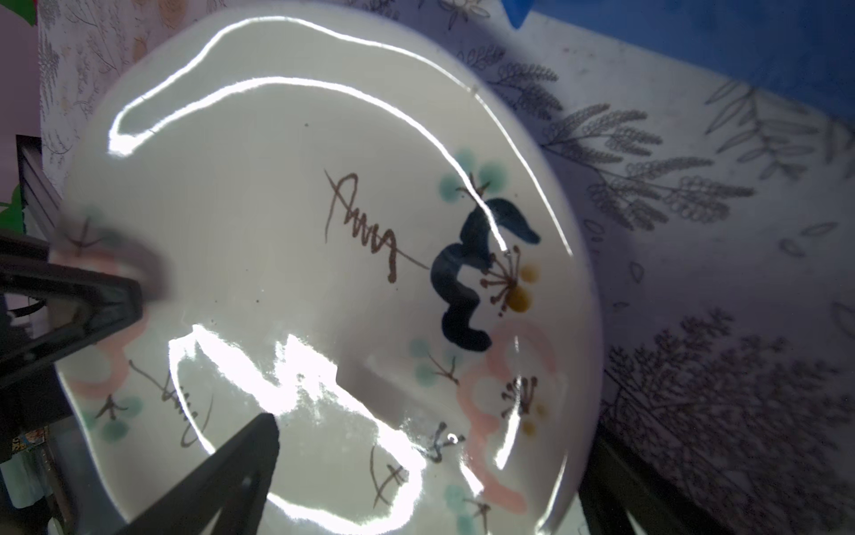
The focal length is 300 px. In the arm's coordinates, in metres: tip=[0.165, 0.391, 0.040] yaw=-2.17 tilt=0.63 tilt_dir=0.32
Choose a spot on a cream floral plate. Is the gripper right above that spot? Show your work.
Cream floral plate: at (325, 199)
Where the gripper would land: (437, 410)
Offset right in the image: about -0.041 m
Offset up in the image: about 0.069 m
Image right, in the arm's axes = (cos(yaw), sin(yaw)) = (cos(-2.17), sin(-2.17)) = (-0.564, -0.826)
Image up, in the arm's axes = (-sin(yaw), cos(yaw)) = (0.826, -0.564)
Move = offset right * image right + offset up * image up = -0.041 * (-0.564, -0.826) + 0.069 * (0.826, -0.564) = (0.080, -0.005) m
New position = tip + move = (0.165, 0.391) + (0.080, -0.005) = (0.245, 0.386) m
Distance to move = sqrt(0.080^2 + (-0.005)^2) = 0.080 m
Lined up (within 0.02 m)? 0.080 >= 0.02, so no
